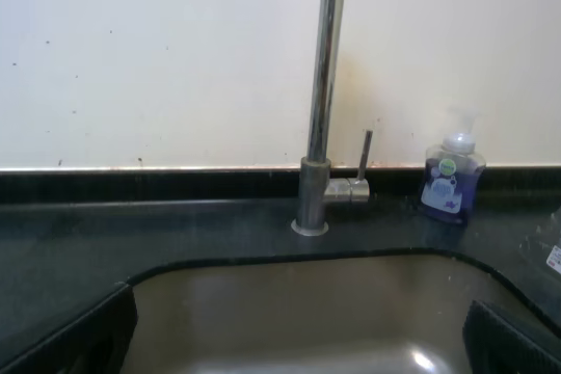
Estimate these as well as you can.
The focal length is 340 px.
Hauling the faucet over to the soap bottle @ (454, 165), which side of the faucet is the leading side, left or right?
Right

To carry the faucet over to the soap bottle @ (454, 165), should the arm head toward the right side of the frame?
Yes

